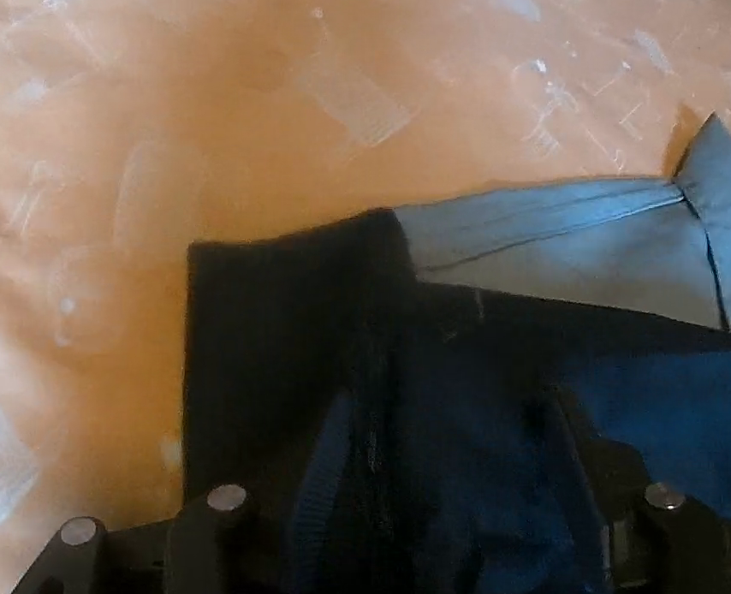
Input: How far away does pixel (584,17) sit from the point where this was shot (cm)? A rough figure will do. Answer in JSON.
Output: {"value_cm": 25}
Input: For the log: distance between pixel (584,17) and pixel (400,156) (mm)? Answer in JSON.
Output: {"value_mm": 180}
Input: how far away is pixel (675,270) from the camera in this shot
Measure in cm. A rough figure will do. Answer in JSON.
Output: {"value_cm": 18}
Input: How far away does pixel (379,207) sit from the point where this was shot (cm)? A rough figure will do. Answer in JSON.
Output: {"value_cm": 15}
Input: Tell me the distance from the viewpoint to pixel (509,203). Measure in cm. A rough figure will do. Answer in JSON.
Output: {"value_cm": 17}
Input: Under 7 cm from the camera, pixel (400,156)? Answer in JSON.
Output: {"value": false}
